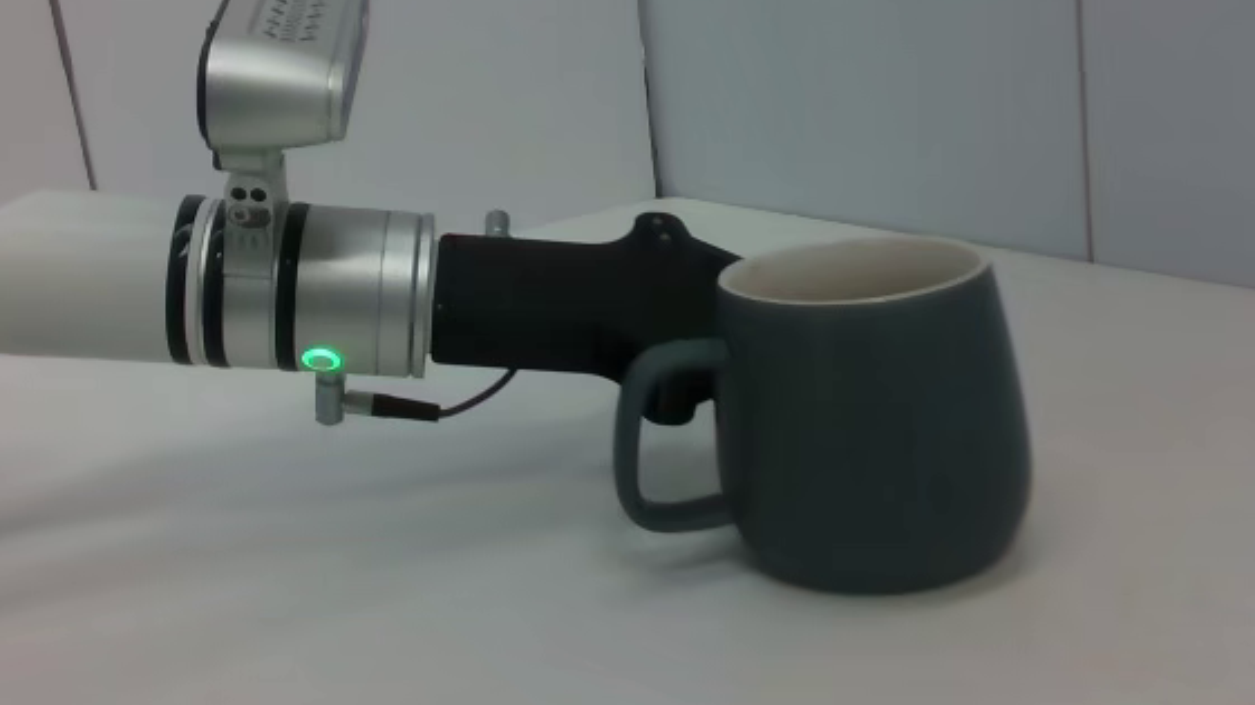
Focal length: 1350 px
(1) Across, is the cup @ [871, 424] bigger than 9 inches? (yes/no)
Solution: No.
